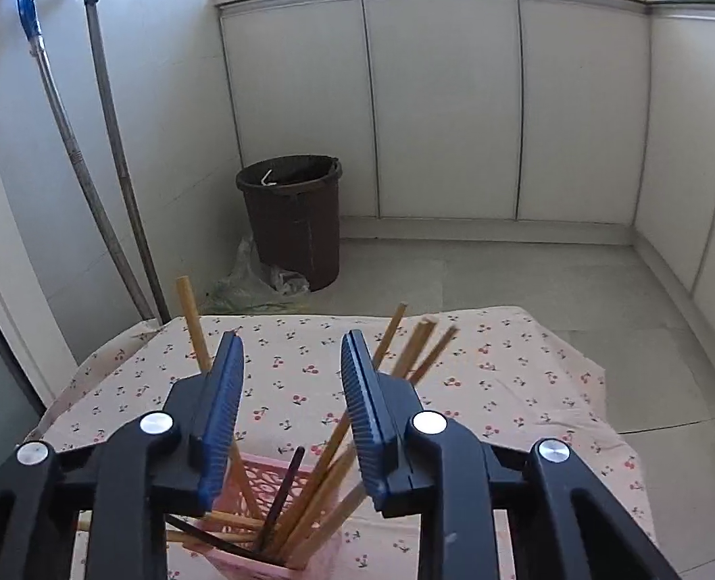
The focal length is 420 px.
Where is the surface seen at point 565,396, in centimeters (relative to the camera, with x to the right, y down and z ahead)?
(21.8, 11.4, 38.5)

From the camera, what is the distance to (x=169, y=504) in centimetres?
6.5

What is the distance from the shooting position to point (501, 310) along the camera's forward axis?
1.729ft

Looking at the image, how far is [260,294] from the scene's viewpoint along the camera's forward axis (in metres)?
0.954

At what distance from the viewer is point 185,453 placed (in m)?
0.073

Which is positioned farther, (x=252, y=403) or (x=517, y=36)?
(x=517, y=36)

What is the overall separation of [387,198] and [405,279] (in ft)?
0.816

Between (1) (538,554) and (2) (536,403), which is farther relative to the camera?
(2) (536,403)

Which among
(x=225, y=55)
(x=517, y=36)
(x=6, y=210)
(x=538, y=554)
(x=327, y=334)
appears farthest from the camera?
(x=225, y=55)

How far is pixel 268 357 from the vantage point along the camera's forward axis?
0.471 meters

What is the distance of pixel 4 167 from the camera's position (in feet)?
1.296

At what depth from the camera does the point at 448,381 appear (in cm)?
42.8

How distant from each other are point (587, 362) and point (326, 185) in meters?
0.671

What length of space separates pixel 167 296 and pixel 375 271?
551 mm

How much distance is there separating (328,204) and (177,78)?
1.536 ft

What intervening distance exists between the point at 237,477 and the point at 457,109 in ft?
3.326

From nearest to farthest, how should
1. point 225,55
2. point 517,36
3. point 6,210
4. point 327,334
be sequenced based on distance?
point 6,210
point 327,334
point 517,36
point 225,55

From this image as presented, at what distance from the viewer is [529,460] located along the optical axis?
7.6 centimetres

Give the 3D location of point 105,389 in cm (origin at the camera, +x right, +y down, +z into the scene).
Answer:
(-29.6, 13.0, 42.6)

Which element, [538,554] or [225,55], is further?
[225,55]

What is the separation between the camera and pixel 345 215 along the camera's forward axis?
1226 mm

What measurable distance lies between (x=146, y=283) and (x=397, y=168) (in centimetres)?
72.1

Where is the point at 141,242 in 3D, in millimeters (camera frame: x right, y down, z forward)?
(-361, -75, 630)
